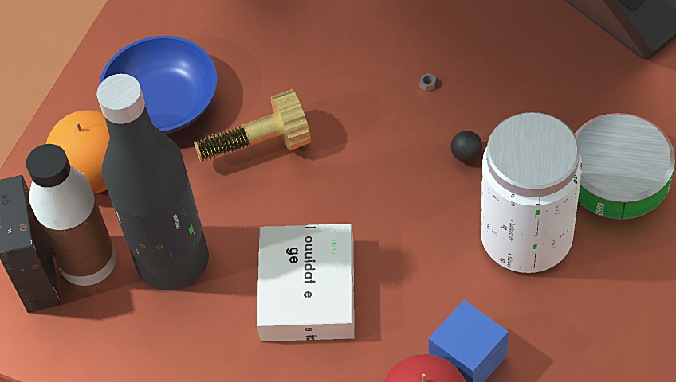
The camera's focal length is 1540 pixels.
Question: Does a 0.47 ft opening suffice to grasp the jar across its width?
A. Yes B. No
Answer: A

Question: Give me the depth of the nut.
A. 8.1 ft B. 4.3 ft
Answer: B

Question: Report the depth value at the jar.
A. 1.6 ft B. 1.1 ft C. 3.7 ft D. 2.4 ft
Answer: C

